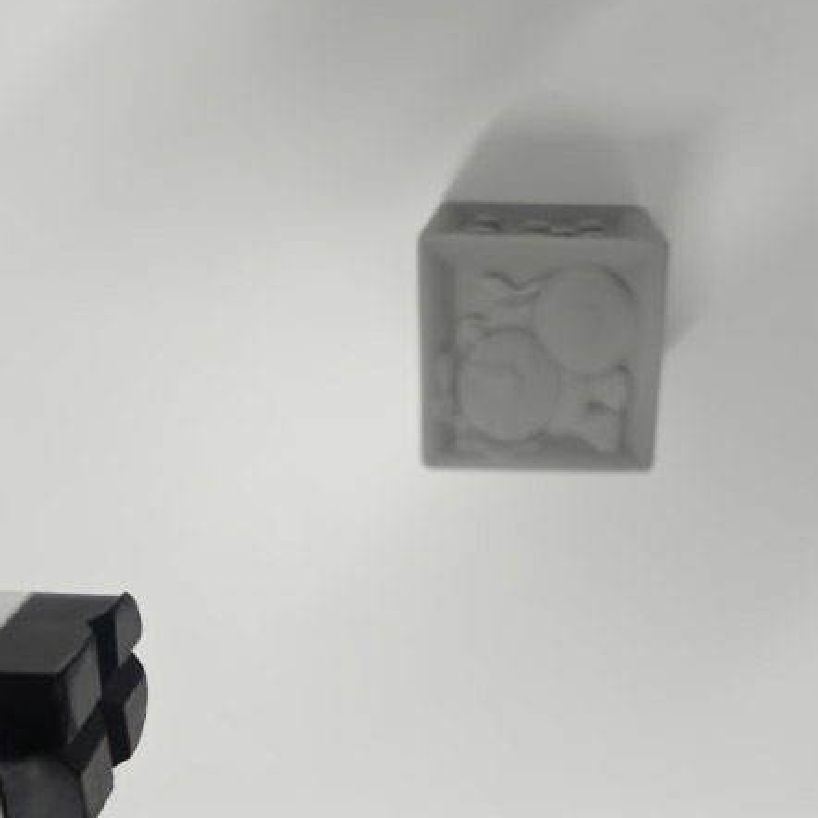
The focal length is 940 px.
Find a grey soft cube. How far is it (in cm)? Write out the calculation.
Position in the image: (541, 295)
Edge pixels: (423, 334), (661, 338)
Span in pixels = √((661 − 423)² + (338 − 334)²) = 238 px
Physical span ≈ 5.3 cm
Distance = focal length × physical span ÷ span in pixels = 940 × 5.3 ÷ 238 = 20.9 cm
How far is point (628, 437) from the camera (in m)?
0.21
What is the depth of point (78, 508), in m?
0.28
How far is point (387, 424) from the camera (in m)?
0.27
